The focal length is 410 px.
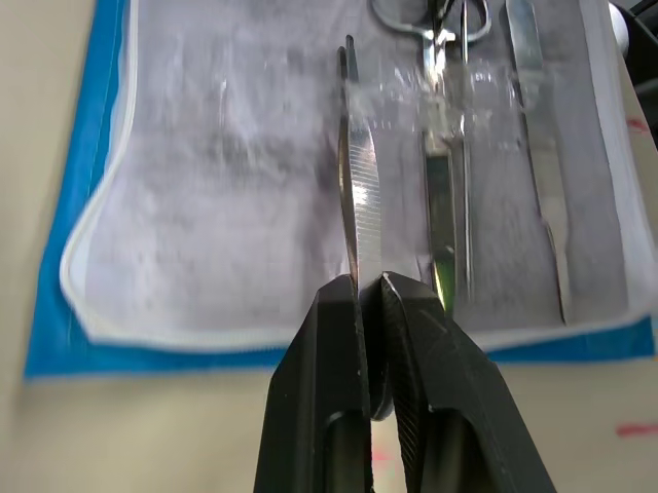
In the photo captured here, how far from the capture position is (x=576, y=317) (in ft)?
0.426

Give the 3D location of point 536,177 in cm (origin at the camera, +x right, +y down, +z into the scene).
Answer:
(7.1, -2.4, 13.9)

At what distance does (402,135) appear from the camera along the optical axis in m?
0.136

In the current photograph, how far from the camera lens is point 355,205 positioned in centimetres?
11.2

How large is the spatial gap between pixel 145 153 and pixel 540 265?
0.132 m

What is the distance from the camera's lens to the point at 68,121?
126 millimetres

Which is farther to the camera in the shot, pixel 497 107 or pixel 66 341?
pixel 497 107

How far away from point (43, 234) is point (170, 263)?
0.038m

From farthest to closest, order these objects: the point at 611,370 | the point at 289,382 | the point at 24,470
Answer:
1. the point at 611,370
2. the point at 24,470
3. the point at 289,382

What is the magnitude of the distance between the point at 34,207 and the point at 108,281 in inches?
1.30

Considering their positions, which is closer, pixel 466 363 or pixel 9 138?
pixel 466 363

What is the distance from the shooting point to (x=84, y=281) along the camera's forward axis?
4.56 inches

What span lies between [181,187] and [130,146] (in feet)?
0.070

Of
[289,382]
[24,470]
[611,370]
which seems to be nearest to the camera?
[289,382]

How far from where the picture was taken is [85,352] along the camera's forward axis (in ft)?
0.359

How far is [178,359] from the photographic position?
0.113m

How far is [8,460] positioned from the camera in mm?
108

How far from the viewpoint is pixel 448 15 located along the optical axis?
0.148 m

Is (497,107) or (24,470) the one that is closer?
(24,470)

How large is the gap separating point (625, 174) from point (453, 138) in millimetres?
67

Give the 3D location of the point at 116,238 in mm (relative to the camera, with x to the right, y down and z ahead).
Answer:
(-63, -2, 119)

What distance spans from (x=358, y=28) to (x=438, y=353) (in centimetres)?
12.2

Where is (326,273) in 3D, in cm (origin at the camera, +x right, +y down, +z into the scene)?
(-0.1, 0.8, 12.5)
